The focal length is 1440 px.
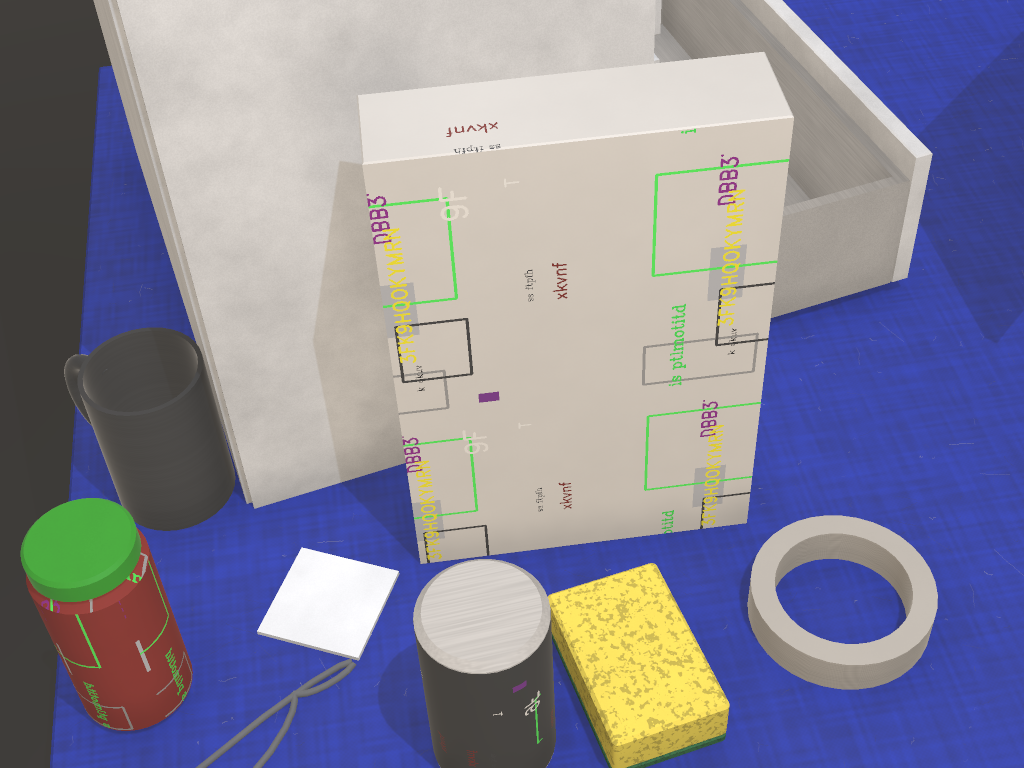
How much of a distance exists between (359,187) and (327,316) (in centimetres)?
8.7

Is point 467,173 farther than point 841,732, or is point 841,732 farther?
point 841,732

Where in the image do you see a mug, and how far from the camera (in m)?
(164, 442), 0.830 m

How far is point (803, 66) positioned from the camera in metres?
1.027

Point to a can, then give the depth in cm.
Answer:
(487,666), 66.4 cm

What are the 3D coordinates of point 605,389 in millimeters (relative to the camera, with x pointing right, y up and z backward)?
(50, -3, -769)

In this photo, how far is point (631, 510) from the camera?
33.27 inches

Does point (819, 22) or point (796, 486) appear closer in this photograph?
point (796, 486)

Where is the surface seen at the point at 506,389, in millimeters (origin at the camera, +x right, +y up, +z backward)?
(-3, -3, -760)

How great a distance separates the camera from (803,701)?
0.781 meters

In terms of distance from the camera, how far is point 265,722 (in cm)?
78.6

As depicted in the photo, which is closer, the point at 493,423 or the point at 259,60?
the point at 259,60

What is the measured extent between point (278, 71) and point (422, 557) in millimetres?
306

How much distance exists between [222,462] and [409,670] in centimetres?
18.1

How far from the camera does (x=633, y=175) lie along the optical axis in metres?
0.669

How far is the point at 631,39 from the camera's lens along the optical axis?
0.753 m

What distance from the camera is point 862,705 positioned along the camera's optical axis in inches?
30.62

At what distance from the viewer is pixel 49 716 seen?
1569 millimetres

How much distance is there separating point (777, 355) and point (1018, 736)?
305mm
